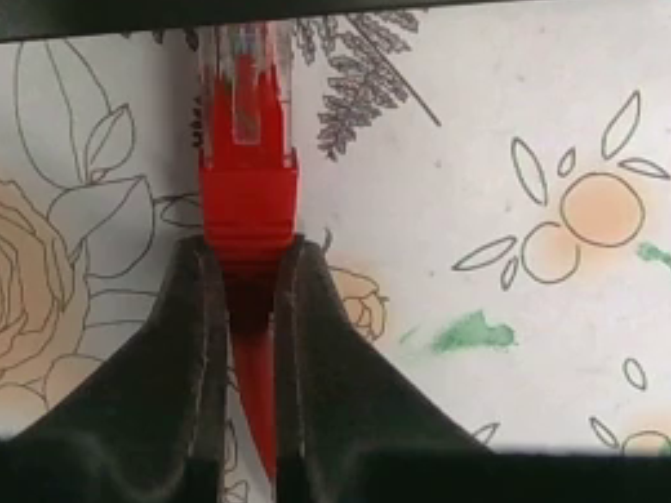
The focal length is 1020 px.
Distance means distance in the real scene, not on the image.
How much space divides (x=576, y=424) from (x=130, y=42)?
0.091 metres

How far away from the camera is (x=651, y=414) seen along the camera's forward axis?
6.56 inches

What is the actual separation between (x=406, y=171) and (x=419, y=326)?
2.5 cm

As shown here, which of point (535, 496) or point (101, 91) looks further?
point (101, 91)

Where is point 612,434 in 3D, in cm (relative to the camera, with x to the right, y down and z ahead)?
(4.4, 2.9, 16.8)

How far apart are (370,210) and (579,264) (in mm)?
33

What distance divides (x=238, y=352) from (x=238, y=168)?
27 mm

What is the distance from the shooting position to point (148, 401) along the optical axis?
0.088 m

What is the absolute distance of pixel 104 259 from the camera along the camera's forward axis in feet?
0.498

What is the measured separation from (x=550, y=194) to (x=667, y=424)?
0.044m

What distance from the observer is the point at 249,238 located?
0.448ft

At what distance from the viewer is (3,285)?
15.3 cm

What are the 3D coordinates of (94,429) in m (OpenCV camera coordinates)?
(-0.019, 0.014, 0.082)

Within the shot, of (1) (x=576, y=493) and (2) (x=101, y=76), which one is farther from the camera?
(2) (x=101, y=76)

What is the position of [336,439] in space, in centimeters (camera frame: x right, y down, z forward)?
(0.0, 1.4, 8.0)

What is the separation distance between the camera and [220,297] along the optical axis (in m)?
0.122

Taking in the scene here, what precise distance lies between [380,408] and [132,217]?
72mm

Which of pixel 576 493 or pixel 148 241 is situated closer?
pixel 576 493

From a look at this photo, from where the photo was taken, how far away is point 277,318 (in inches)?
4.65

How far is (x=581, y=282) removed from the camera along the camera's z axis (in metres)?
0.157

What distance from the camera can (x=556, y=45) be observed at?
14.1cm
